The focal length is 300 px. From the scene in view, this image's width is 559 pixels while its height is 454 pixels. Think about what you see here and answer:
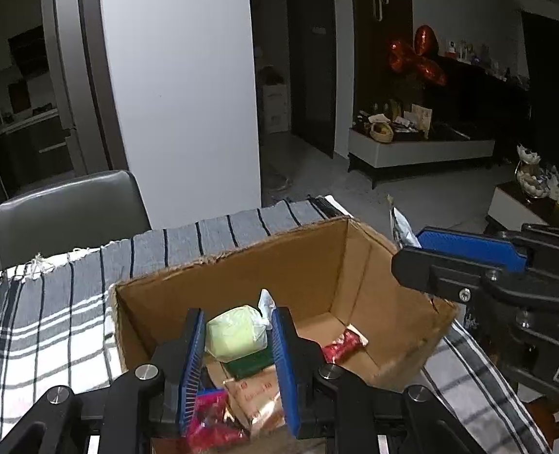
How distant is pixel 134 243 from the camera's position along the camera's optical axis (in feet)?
1.64

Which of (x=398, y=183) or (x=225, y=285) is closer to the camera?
(x=225, y=285)

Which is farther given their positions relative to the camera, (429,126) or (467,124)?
(467,124)

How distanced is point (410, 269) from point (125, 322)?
20.0 centimetres

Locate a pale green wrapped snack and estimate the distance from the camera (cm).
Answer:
(236, 336), 11.3 cm

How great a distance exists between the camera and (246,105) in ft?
4.06

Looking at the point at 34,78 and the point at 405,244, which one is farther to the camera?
the point at 34,78

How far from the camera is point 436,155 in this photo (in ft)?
7.81

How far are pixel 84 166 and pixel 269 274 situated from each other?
1457mm

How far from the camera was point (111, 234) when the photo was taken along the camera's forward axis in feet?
1.75

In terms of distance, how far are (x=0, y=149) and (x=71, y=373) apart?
3418 millimetres

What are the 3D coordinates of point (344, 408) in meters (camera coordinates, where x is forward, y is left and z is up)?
(0.064, -0.018, -0.045)

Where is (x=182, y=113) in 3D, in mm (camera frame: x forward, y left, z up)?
(1144, 392, 483)

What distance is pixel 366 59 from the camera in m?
2.09

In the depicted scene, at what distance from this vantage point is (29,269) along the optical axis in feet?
1.39

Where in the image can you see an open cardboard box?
[382,280]

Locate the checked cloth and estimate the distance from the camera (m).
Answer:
(47,314), 0.346 m

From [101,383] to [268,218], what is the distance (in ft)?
1.34

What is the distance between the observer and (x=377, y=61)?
6.929 ft

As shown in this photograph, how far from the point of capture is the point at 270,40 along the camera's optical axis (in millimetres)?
3002
